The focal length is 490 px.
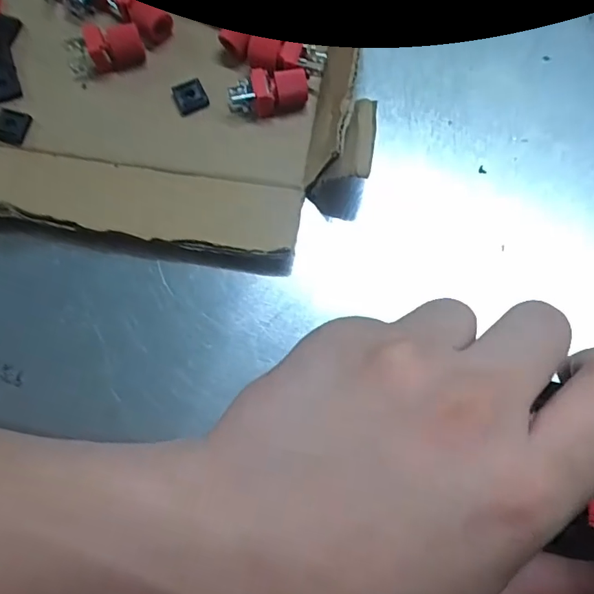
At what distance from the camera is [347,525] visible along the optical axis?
11.6 cm

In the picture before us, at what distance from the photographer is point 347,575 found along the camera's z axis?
0.12 m

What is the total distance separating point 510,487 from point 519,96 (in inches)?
7.14

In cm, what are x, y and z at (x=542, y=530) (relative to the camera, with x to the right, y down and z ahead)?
(5.7, 5.4, 11.5)

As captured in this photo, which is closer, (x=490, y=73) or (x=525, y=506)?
(x=525, y=506)

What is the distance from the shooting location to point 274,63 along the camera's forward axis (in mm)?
213

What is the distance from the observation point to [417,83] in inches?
8.84

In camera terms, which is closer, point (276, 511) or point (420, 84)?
point (276, 511)

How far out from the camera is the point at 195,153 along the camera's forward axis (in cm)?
22.0

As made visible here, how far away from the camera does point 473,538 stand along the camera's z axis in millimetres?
115

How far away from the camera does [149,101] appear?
22.3 centimetres

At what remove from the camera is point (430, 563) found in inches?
4.55

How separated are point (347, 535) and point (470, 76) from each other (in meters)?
0.20

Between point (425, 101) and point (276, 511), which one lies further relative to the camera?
point (425, 101)

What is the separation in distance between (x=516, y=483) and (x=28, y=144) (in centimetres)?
22.6

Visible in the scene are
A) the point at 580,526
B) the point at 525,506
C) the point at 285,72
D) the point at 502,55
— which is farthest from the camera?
the point at 502,55

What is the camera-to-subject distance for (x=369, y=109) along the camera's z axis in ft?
0.64

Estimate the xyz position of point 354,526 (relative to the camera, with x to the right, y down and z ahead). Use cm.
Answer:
(1.4, 5.4, 11.6)

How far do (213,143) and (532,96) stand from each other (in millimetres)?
146

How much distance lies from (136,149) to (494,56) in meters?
0.17

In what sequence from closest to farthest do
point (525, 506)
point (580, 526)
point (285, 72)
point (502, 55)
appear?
1. point (525, 506)
2. point (580, 526)
3. point (285, 72)
4. point (502, 55)

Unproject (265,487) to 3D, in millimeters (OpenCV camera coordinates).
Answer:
(-8, 47, 121)

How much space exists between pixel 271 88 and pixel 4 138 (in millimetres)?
119
